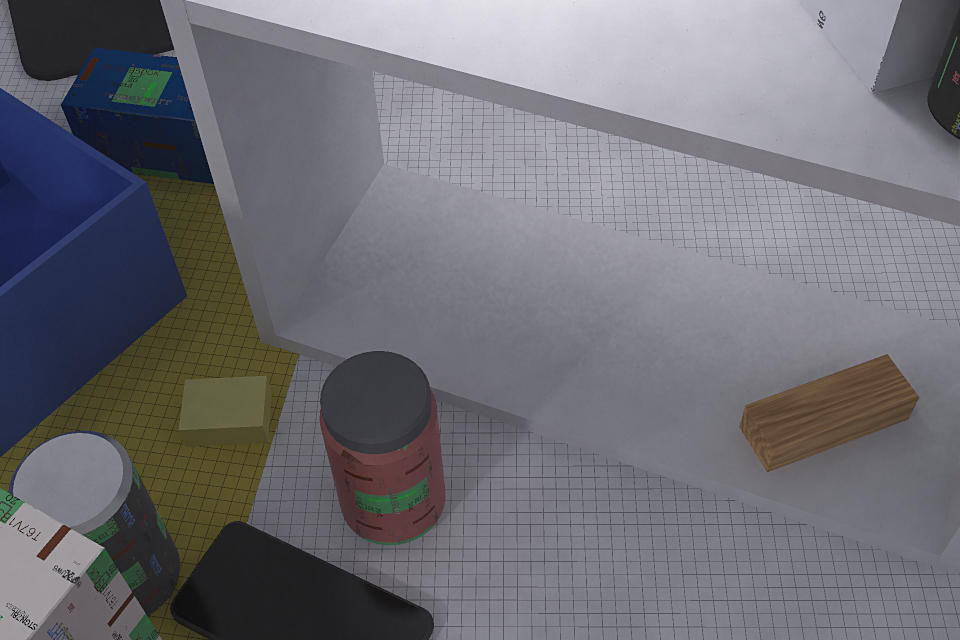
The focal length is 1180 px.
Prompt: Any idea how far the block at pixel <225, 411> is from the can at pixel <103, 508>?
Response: 16.2 cm.

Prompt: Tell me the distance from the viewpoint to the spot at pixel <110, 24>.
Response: 103.2 cm.

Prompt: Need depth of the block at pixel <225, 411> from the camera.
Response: 77.5 cm.

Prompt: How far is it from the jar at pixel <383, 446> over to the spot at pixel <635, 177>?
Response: 37.4 cm.

